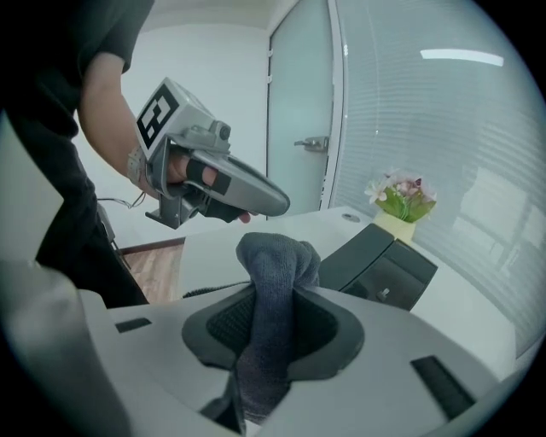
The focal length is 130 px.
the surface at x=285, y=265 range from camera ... 9.9 centimeters
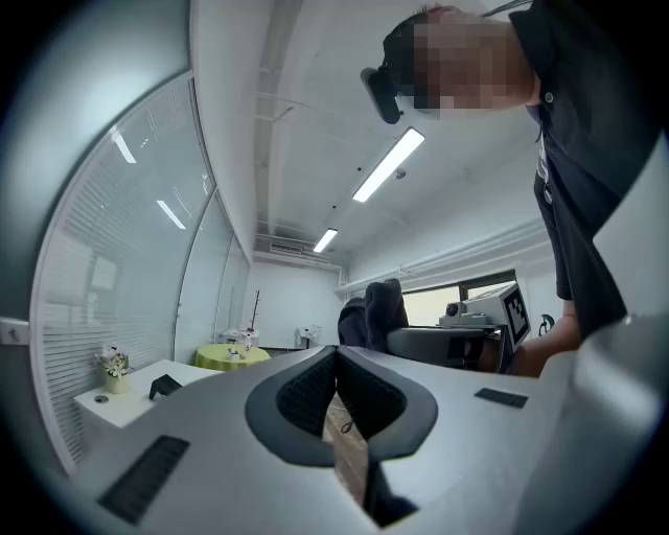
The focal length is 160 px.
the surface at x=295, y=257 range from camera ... 432.7 centimeters
